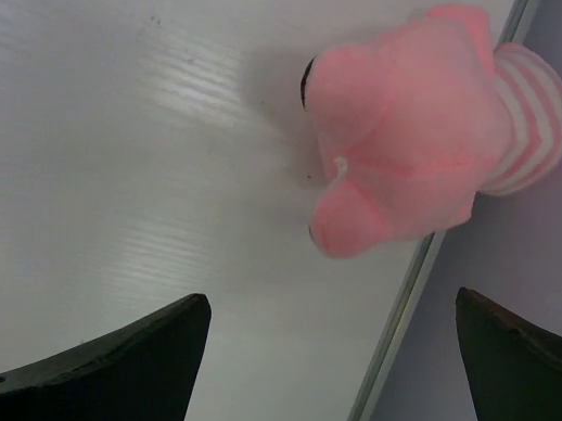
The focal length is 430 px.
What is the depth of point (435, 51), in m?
0.190
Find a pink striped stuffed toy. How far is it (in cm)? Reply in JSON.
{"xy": [432, 119], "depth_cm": 18.9}
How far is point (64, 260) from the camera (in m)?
0.220
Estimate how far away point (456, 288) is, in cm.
34.8
